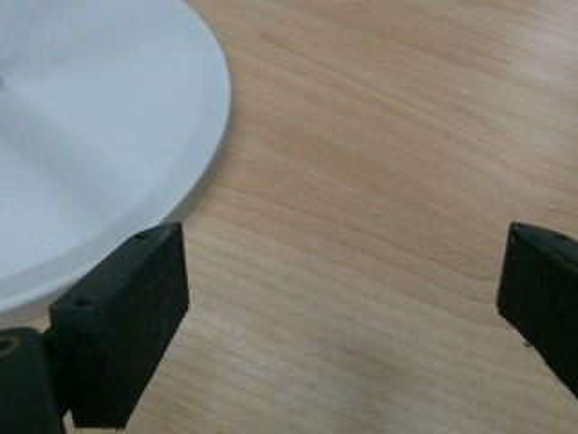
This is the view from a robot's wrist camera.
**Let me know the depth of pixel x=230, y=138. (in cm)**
17.9 cm from the camera.

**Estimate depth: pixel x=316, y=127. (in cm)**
Close to 18.7 cm.

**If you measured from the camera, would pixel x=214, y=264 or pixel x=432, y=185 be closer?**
That's pixel x=214, y=264.

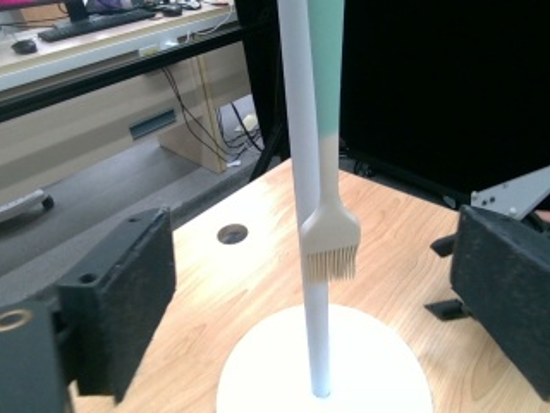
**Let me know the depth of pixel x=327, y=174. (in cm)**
16.8 cm from the camera.

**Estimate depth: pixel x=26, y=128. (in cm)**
Close to 123.8 cm.

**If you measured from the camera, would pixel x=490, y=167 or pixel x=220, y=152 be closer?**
That's pixel x=490, y=167.

